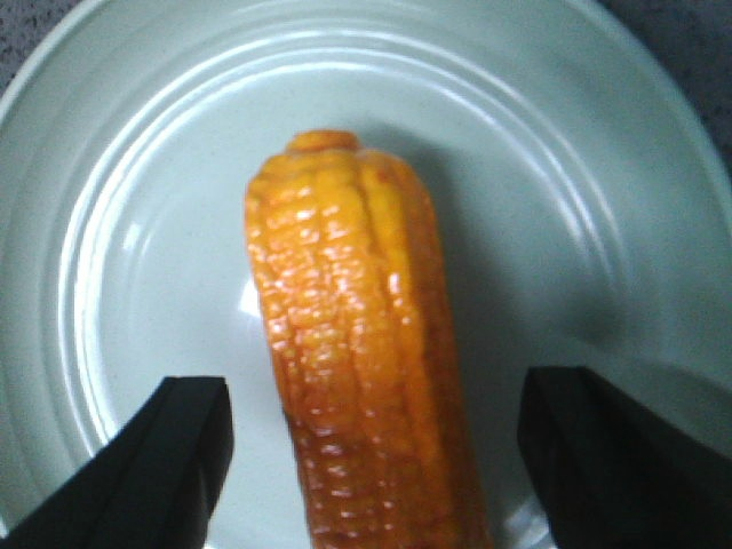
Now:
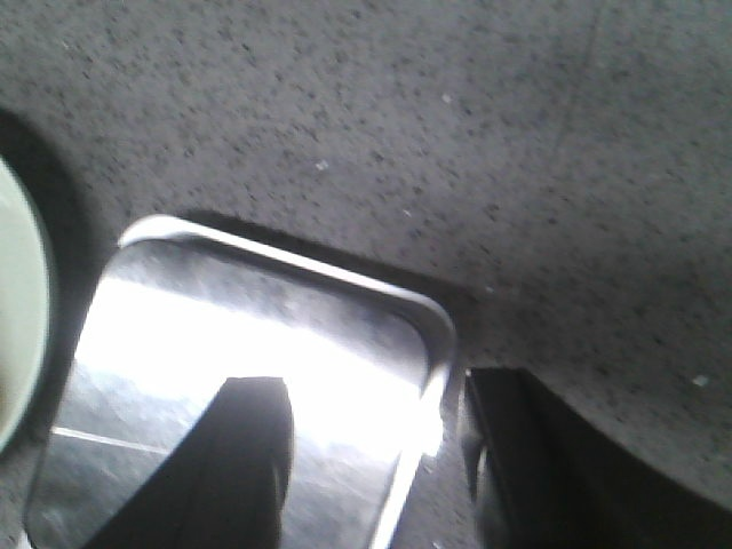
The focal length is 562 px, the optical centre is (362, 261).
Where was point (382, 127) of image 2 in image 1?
out of view
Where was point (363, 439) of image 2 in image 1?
out of view
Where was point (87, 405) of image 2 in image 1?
out of view
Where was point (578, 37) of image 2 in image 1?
out of view
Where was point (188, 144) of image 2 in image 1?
out of view
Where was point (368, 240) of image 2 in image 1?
out of view
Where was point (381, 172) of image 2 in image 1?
out of view
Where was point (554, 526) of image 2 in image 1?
on the gripper
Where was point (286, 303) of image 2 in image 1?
out of view
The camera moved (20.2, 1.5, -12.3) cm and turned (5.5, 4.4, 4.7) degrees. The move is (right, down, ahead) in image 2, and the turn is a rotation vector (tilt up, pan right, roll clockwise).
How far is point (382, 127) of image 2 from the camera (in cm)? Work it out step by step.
Same point in image 1: out of view, so can't triangulate
Depth ≈ 24.5 cm
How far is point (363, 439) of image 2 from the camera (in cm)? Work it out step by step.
Same point in image 1: out of view, so can't triangulate
Depth ≈ 20.7 cm
